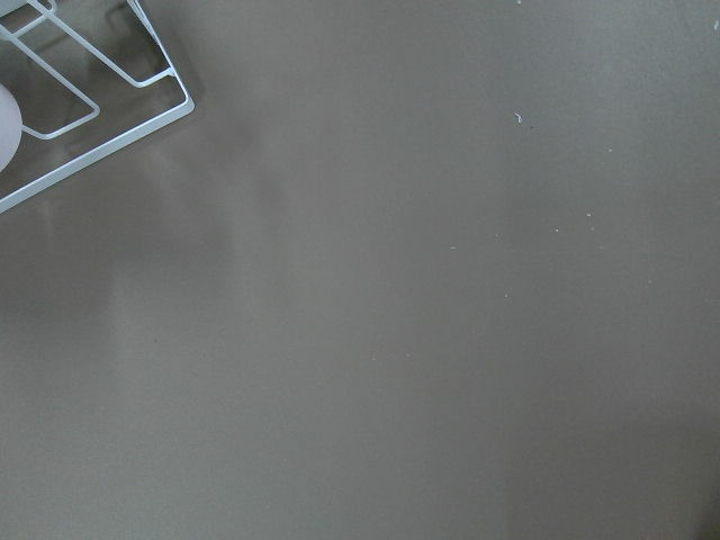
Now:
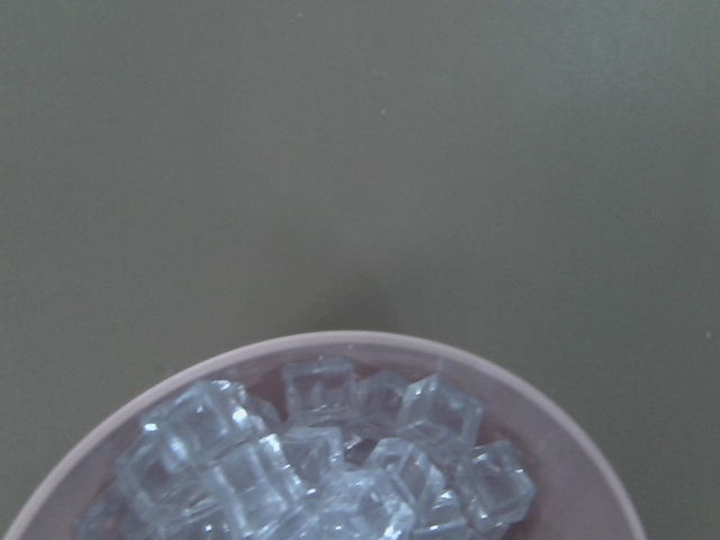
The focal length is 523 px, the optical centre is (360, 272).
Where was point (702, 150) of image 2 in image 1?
out of view
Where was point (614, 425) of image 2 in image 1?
out of view
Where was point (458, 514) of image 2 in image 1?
out of view
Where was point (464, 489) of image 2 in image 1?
out of view
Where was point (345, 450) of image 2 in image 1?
out of view
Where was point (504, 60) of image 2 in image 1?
out of view
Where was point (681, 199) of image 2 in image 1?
out of view
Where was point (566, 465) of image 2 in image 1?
out of view
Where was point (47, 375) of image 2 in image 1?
out of view
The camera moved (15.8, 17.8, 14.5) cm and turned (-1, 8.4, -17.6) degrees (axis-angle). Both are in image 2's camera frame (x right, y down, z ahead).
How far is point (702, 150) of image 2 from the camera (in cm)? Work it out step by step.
In image 1: out of view, so can't triangulate
Depth by eye ≈ 28.3 cm
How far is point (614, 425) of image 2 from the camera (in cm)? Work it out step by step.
In image 1: out of view, so can't triangulate
Depth by eye ≈ 27.0 cm
